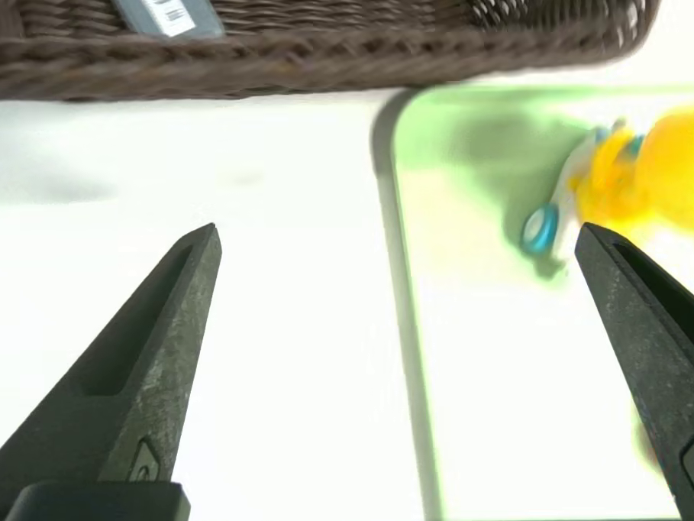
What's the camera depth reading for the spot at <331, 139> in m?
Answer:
0.265
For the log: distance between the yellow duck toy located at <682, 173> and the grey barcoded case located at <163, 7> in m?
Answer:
0.230
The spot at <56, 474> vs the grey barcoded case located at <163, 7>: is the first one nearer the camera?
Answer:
Yep
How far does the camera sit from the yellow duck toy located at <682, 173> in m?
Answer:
0.180
